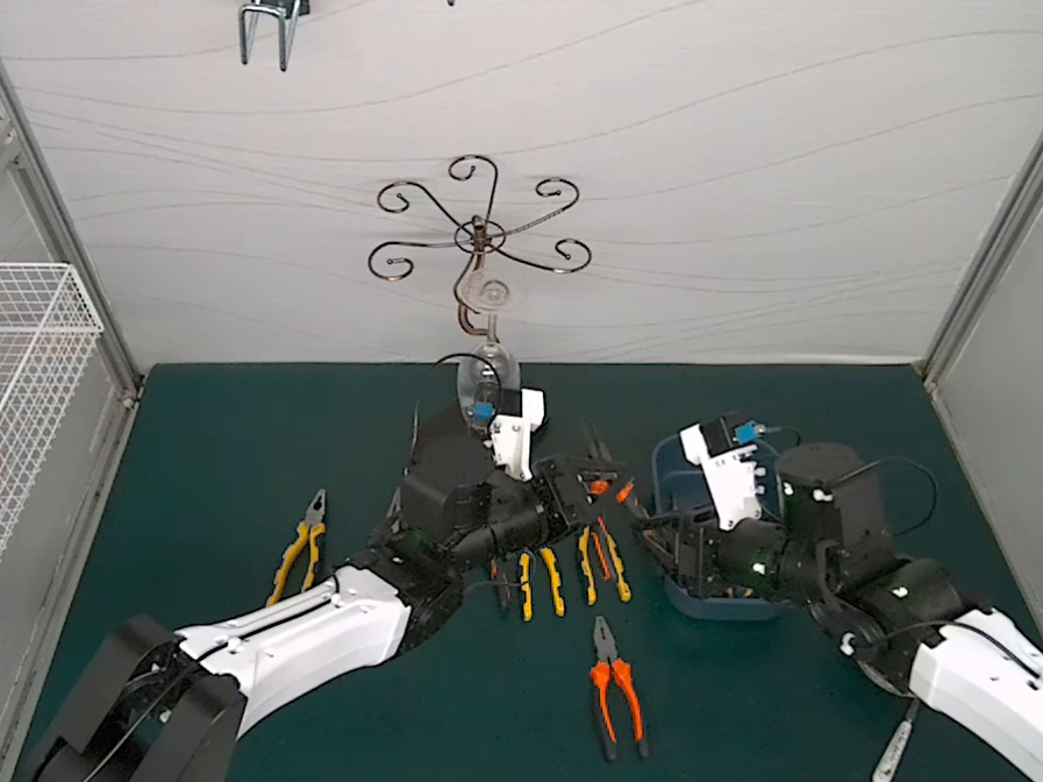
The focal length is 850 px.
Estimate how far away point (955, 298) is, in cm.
118.5
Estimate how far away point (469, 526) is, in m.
0.685
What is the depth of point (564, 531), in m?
0.716
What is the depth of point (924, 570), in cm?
61.3
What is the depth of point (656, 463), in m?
1.054
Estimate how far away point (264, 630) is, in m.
0.534
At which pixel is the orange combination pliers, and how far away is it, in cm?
(607, 666), 93.1 cm
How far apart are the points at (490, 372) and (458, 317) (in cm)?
9.8
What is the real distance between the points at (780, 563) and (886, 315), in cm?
70.0
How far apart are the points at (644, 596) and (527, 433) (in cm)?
33.6
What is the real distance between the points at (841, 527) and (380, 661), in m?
0.345
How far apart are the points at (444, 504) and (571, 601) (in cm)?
40.9
